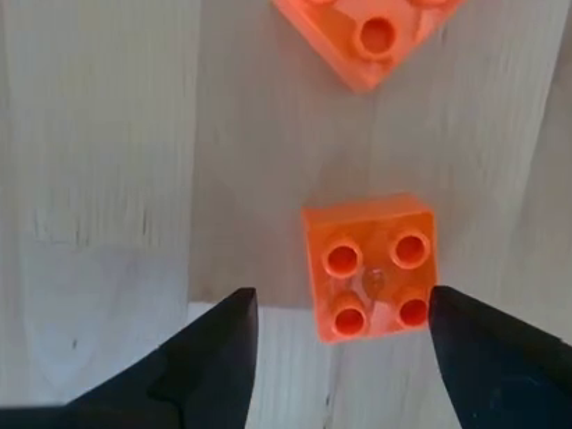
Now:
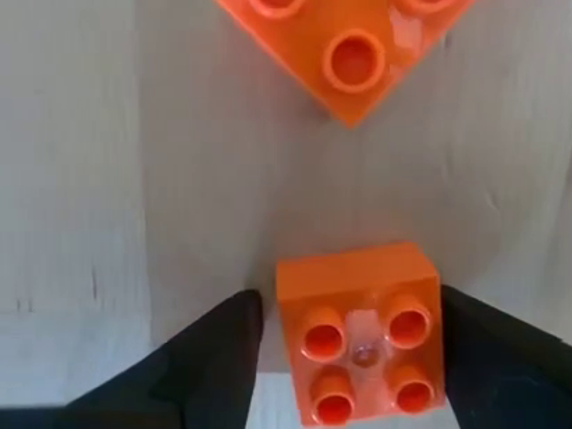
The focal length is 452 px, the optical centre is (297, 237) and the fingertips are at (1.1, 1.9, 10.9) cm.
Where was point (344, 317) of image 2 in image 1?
[359, 243]
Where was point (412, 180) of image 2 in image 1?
[415, 143]
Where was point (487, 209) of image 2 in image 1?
[473, 172]
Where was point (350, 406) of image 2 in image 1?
[362, 319]
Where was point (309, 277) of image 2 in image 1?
[332, 212]
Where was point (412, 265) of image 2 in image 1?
[413, 203]
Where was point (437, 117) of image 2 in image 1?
[436, 93]
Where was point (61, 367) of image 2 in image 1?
[107, 295]
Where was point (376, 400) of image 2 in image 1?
[383, 315]
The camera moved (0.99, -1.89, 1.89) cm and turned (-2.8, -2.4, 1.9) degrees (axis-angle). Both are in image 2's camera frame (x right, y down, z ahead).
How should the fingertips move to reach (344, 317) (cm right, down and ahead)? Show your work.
In image 1: (359, 243)
Lens distortion: small
Without the rotation = (359, 243) rotated by (2.8, 2.4, -1.9) degrees = (378, 218)
Disparity in y = 218 - 317 = -99 px
Pixels from centre = 218 - 237 = -19 px
Depth = (focal length * move down - pixels from centre * move ahead) / disparity = (452 * (-1.89) - (-19) * 1.89) / (-99) = (-854.28 - (-35.91)) / (-99) = -818.37 / (-99) = 8.3 cm
Right of the camera = (x - centre x) * depth / focal length = (344 - 297) * 8.3 / 452 = 0.9 cm
Down from the camera = (y - centre y) * depth / focal length = (317 - 237) * 8.3 / 452 = 1.5 cm
From the fingertips = (right, down, depth) - fingertips = (0.9, 1.5, 8.3) - (1.1, 1.9, 10.9) = (-0.2, -0.4, -2.6) cm
Between the fingers? maybe
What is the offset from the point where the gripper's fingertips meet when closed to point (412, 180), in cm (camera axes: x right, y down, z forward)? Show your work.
In image 1: (415, 143)
Lens distortion: small
Without the rotation = (415, 143) rotated by (2.8, 2.4, -1.9) degrees = (433, 114)
Disparity in y = 114 - 180 = -66 px
Pixels from centre = 114 - 237 = -123 px
Depth = (focal length * move down - pixels from centre * move ahead) / disparity = (452 * (-1.89) - (-123) * 1.89) / (-66) = (-854.28 - (-232.47)) / (-66) = -621.81 / (-66) = 9.4 cm
Right of the camera = (x - centre x) * depth / focal length = (412 - 297) * 9.4 / 452 = 2.4 cm
Down from the camera = (y - centre y) * depth / focal length = (180 - 237) * 9.4 / 452 = -1.2 cm
From the fingertips = (right, down, depth) - fingertips = (2.4, -1.2, 9.4) - (1.1, 1.9, 10.9) = (1.3, -3.1, -1.5) cm
Between the fingers? no
